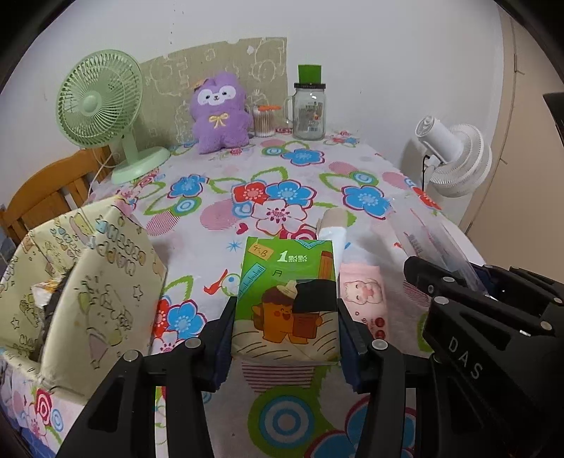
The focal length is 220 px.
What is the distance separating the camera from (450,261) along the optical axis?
0.110 m

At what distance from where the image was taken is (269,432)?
10.5 cm

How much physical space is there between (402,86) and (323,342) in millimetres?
789

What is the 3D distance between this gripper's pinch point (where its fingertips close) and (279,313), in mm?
32

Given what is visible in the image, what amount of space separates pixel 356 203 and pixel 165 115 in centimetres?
55.3

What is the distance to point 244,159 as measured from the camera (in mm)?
391

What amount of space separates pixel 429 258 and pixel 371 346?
89mm

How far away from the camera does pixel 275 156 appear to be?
39.4cm

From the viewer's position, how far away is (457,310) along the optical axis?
0.061 metres

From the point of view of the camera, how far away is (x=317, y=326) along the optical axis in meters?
0.095

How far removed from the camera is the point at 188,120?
48.7 centimetres

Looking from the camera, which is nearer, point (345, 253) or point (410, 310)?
point (410, 310)

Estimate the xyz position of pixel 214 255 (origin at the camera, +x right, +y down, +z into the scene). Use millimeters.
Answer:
(-72, 10, 218)

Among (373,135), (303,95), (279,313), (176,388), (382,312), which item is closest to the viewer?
(176,388)

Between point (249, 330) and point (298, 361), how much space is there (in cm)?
2.7

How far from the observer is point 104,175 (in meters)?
0.468

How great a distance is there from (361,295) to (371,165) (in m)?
0.295

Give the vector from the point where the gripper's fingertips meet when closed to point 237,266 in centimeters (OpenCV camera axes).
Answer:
(-4.5, -1.5, 7.7)

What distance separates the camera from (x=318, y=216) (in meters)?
0.257

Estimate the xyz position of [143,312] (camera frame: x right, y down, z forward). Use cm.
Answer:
(-11.4, 5.4, 14.4)

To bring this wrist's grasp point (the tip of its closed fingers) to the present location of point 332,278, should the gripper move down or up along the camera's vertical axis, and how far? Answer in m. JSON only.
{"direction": "up", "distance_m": 0.018}

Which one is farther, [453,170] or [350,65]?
[453,170]

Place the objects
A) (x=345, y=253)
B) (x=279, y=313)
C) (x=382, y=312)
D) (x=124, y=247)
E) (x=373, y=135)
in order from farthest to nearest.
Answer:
(x=373, y=135) → (x=345, y=253) → (x=382, y=312) → (x=124, y=247) → (x=279, y=313)

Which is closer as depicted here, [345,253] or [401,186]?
[345,253]

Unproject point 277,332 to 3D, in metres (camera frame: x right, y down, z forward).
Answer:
(-0.003, 0.039, 0.093)

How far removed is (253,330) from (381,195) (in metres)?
0.277

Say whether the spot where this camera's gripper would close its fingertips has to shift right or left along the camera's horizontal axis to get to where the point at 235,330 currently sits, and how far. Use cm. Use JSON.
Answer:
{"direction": "left", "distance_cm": 2.2}
